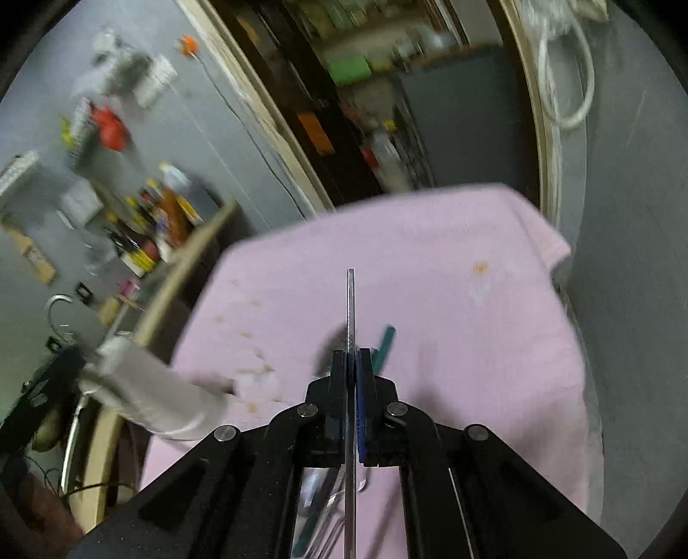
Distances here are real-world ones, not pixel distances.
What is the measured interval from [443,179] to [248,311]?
0.966m

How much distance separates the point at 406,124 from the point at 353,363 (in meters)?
1.516

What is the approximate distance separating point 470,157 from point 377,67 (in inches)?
40.86

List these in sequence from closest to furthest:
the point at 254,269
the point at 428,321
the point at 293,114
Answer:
the point at 428,321 < the point at 254,269 < the point at 293,114

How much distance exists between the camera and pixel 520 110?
672 millimetres

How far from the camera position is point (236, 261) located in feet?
1.383

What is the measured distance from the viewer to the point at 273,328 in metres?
0.294

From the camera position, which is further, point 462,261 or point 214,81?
point 214,81

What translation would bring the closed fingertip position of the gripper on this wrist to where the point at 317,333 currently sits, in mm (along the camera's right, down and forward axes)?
(-30, 7, 132)

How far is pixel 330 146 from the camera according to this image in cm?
127.9

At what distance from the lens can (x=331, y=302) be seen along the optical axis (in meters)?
0.281

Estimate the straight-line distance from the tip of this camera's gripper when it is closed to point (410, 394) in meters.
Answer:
0.083

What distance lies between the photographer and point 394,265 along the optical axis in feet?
0.906

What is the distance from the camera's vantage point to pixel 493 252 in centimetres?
23.2

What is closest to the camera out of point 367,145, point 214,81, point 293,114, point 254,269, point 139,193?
point 254,269

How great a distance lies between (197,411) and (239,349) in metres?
0.094

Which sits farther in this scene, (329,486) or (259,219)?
(259,219)

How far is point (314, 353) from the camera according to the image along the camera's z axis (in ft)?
0.812

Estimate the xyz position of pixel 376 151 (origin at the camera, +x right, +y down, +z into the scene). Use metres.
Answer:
(0.179, -0.820, 1.400)

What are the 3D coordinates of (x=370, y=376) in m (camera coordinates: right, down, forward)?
(0.009, 0.033, 0.097)

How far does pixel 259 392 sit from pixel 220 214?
670mm

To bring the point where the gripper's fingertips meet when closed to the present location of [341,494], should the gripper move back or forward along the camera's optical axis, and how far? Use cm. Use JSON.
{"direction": "forward", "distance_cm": 2.0}

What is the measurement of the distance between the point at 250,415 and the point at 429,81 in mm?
1039

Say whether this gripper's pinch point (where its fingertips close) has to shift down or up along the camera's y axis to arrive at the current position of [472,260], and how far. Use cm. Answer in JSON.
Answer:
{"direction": "up", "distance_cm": 6.6}

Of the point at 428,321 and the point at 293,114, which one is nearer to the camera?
the point at 428,321

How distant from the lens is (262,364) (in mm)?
266

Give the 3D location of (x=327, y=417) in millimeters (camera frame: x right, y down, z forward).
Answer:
(-6, 41, 78)
